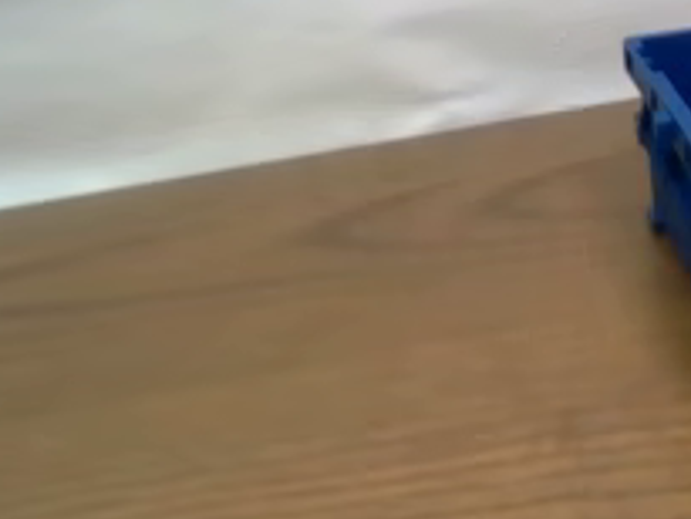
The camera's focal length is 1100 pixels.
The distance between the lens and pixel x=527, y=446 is 38 cm.
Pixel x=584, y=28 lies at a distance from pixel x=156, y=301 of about 27 cm.
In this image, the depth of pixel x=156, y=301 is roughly 52 cm.
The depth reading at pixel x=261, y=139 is 63 cm.
